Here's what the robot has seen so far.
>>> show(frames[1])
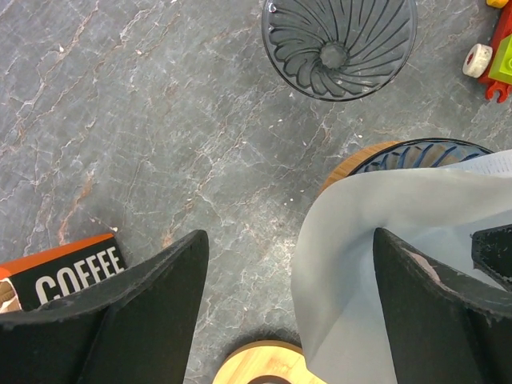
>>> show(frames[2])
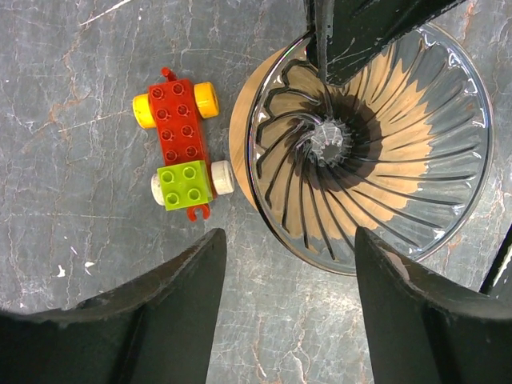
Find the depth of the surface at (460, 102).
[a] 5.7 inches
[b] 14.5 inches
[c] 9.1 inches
a
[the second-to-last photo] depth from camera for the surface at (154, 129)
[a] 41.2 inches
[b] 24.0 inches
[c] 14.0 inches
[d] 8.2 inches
c
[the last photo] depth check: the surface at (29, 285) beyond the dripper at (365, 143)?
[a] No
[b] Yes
b
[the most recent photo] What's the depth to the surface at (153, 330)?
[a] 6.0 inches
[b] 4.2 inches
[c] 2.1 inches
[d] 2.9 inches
d
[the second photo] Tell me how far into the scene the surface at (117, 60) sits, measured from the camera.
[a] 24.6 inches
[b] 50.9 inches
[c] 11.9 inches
c
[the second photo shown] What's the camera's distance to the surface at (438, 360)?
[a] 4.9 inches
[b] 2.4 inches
b
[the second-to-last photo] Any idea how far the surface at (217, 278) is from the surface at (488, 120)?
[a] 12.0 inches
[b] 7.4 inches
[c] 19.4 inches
a
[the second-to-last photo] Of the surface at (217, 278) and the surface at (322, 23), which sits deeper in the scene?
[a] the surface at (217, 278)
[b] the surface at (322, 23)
a
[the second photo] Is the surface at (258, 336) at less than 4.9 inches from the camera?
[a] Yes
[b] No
b
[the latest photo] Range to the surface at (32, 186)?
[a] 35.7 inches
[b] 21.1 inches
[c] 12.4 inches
c
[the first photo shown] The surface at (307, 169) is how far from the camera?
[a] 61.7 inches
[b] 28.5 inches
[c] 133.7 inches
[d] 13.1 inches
d
